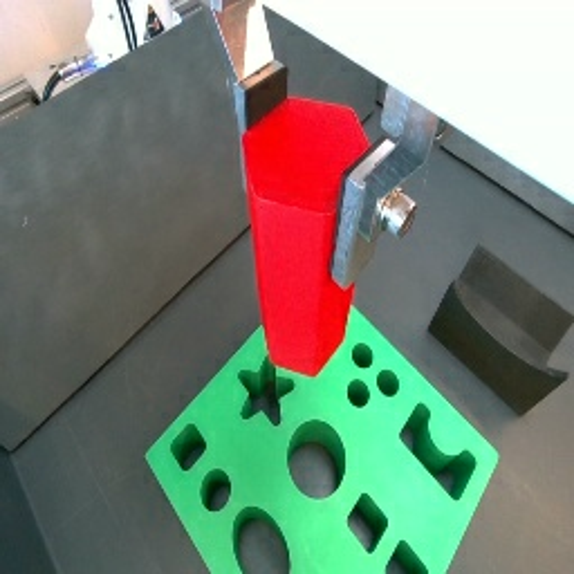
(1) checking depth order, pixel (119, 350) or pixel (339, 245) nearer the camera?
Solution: pixel (339, 245)
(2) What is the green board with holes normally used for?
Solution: It is normally used for fitting matching shaped pieces into its holes.
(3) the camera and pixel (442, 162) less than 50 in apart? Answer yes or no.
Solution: yes
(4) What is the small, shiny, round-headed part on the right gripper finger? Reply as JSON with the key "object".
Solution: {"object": "bolt"}
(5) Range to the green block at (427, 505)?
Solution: 11.6 in
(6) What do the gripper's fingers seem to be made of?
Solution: They seem to be made mostly of metal.
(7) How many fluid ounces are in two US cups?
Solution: There are 16 US fluid ounces in two US cups.
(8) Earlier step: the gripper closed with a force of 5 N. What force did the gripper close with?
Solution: 5 N
